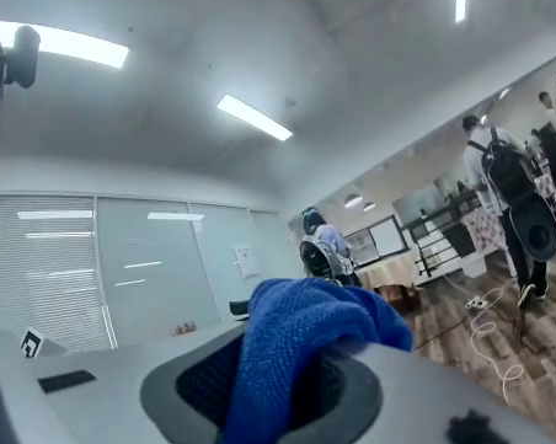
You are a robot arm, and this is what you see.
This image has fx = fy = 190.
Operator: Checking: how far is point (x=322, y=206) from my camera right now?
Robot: Looks like 3.59 meters.
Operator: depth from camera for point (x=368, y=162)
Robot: 2.91 meters, roughly.
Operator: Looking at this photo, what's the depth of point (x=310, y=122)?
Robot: Roughly 3.25 meters.
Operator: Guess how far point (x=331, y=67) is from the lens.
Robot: Point (x=331, y=67) sits about 2.44 meters away.
